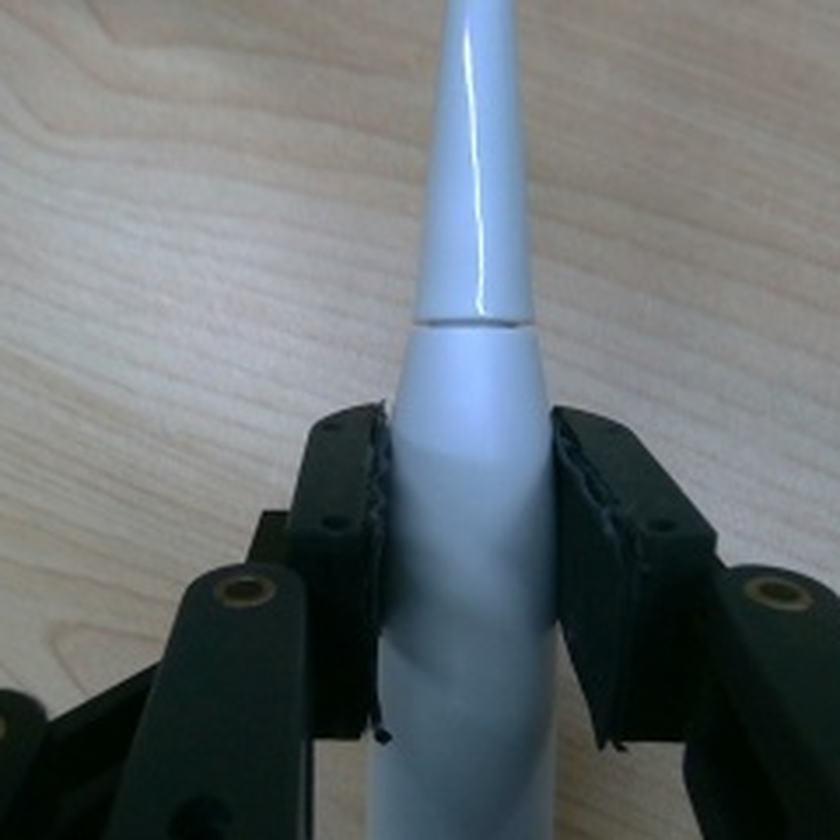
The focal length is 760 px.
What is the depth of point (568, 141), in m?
0.154
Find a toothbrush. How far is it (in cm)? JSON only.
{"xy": [463, 768], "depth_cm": 8.9}
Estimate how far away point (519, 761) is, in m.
0.090
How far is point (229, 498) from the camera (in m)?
0.146
